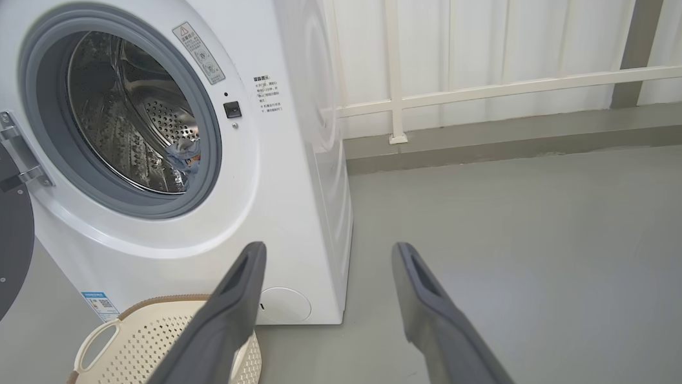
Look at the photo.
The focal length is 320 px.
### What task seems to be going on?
The gripper seems to be doing laundry, probably moving clothes between the washing machine and the basket.

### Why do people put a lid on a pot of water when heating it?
A lid traps heat and steam, so the water boils sooner and uses less energy.

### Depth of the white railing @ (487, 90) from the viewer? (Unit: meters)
That's 1.162 m.

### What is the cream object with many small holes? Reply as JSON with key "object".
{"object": "laundry basket"}

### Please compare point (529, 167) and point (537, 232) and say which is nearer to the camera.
Point (537, 232), by the look of it.

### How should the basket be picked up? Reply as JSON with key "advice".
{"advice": "Grip it by the handle or rim and keep it level so nothing spills out."}

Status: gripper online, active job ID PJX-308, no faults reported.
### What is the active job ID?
PJX-308

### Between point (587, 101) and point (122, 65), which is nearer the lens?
Pretty sure it's point (122, 65).

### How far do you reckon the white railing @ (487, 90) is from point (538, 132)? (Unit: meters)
Approximately 0.240 m.

